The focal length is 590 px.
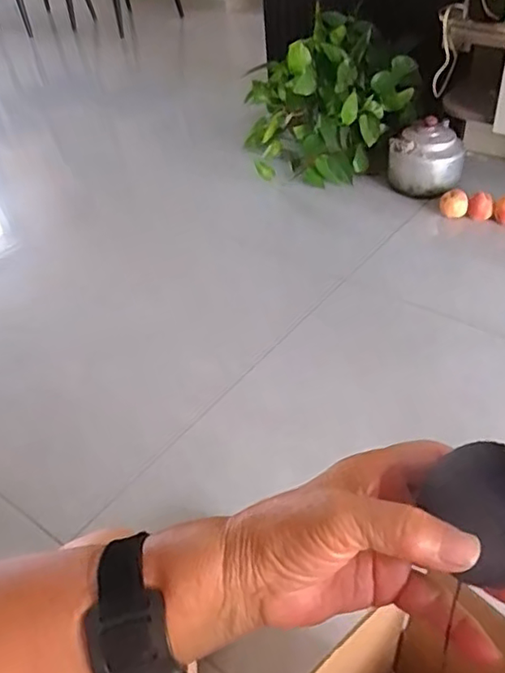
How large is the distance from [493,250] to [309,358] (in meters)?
0.559

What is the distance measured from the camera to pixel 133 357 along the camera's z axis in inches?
60.93

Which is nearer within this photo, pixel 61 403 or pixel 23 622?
pixel 23 622

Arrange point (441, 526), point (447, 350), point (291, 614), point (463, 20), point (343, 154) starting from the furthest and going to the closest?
point (343, 154)
point (463, 20)
point (447, 350)
point (291, 614)
point (441, 526)

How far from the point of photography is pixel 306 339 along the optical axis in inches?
48.73

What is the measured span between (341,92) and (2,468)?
1.268 meters

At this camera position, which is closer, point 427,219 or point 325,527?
point 325,527

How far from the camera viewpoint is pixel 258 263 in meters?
1.612

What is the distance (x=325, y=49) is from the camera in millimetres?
1639

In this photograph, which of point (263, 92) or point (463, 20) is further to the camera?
point (263, 92)

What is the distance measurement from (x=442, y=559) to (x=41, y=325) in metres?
1.505

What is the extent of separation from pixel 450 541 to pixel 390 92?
5.089ft

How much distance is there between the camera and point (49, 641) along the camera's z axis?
0.265 meters

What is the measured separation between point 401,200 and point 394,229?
105mm

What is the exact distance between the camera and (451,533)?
0.247 m

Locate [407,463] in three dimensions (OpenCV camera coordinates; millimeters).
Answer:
(82, 67, 305)

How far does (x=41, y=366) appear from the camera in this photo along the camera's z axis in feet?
5.088

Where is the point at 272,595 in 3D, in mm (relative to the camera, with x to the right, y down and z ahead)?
(10, 124, 278)

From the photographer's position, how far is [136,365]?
1536mm

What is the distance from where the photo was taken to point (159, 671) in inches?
10.83

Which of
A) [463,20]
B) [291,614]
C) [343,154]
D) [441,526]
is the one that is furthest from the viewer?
[343,154]

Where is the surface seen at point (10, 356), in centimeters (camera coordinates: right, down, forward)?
(-62.1, 5.4, 156.4)

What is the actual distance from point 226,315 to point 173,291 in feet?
0.529
